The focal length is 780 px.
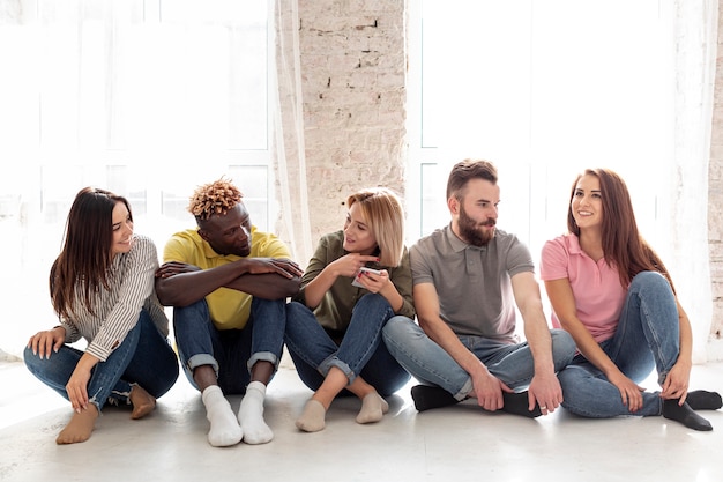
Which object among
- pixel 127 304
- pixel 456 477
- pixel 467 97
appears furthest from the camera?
pixel 467 97

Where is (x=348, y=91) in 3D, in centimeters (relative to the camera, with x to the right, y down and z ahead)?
(-7, -74, 388)

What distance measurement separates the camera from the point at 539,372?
2.72 m

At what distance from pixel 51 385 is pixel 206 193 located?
879 mm

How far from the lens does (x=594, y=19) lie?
12.8 feet

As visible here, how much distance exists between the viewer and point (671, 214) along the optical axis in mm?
3963

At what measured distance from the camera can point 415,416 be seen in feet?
9.44

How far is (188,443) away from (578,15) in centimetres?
276

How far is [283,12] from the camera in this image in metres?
3.83

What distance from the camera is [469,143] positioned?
12.8 feet

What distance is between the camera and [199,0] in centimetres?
382

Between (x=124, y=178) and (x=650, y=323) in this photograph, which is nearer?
(x=650, y=323)

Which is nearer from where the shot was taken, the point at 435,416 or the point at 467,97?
the point at 435,416

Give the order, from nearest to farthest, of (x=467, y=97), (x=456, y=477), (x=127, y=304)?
1. (x=456, y=477)
2. (x=127, y=304)
3. (x=467, y=97)

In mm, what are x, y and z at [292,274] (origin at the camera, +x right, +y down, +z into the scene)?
(-251, 122, 2855)

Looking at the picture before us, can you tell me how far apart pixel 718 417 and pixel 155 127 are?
2.80 metres

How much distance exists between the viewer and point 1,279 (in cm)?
395

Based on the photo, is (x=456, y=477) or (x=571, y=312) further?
(x=571, y=312)

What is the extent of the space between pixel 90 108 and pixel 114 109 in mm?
129

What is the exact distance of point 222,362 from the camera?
3053 mm

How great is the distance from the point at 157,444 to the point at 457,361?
108cm

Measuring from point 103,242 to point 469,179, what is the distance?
1.36m

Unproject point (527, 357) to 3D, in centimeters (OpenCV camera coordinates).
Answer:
(60, 42, 281)
